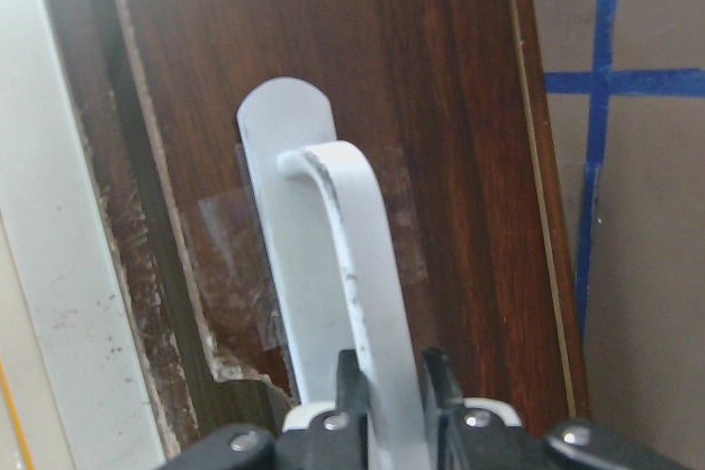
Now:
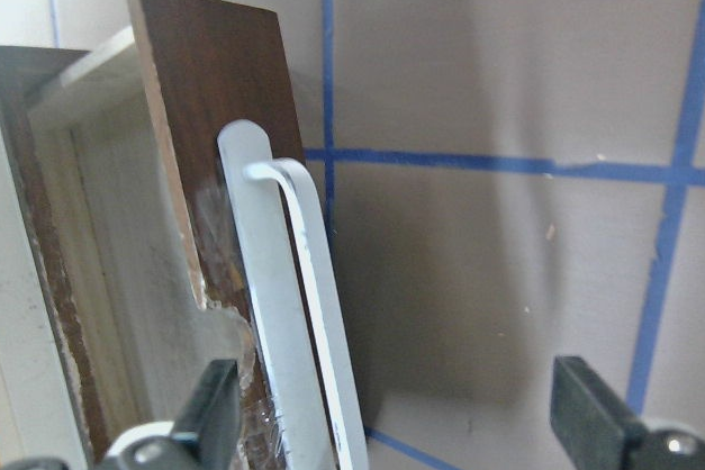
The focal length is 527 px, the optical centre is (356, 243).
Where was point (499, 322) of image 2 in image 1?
out of view
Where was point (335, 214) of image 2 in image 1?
[603, 187]
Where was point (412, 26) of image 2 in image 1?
out of view
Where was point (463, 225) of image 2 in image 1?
out of view
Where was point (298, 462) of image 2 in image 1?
out of view
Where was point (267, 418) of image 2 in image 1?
out of view
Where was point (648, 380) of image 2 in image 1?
out of view
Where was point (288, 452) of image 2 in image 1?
out of view
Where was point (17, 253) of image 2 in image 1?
[89, 267]
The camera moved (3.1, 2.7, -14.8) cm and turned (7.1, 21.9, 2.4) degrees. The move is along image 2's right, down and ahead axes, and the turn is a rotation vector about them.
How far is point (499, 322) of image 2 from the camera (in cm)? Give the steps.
Match in image 1: out of view, so can't triangulate
Depth ≈ 34.8 cm
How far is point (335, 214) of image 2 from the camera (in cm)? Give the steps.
Match in image 1: (603, 187)
Lens distortion: small
Corrected for the turn = (603, 187) rotated by (-7.1, -21.9, -2.4) degrees = (384, 250)
Parallax in x = 384 - 335 = 49 px
Pixels from centre = 384 - 356 = 28 px
Depth = (focal length × move right - pixels from centre × move ahead) / parallax = (527 × 3.1 - 28 × (-14.8)) / 49 = (1633.7 - (-414.4)) / 49 = 2048.1 / 49 = 41.8 cm
